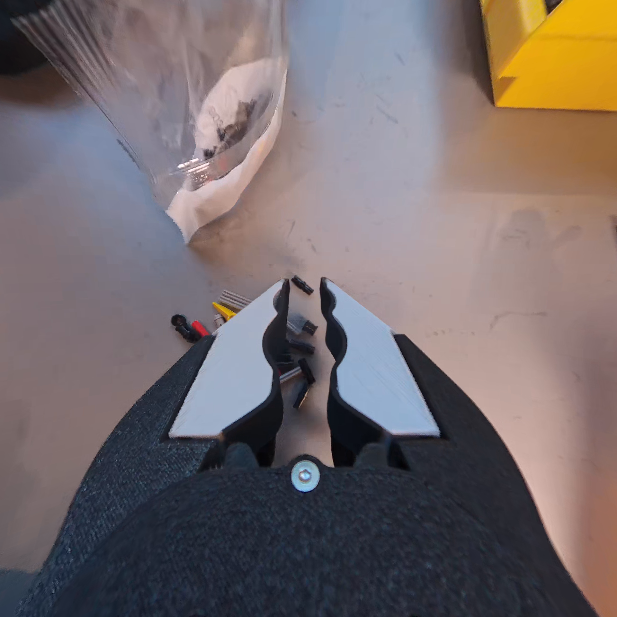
Is it more than 30 cm from the camera to the point at (309, 377)? no
How far into the scene is the point at (258, 94), counting from the camera? About 13.3 cm from the camera.
Need the closer of the point at (187, 378) and the point at (609, 277) to the camera. Going with the point at (187, 378).
Which one is deeper in the image, the point at (48, 235) or the point at (100, 73)? That's the point at (48, 235).
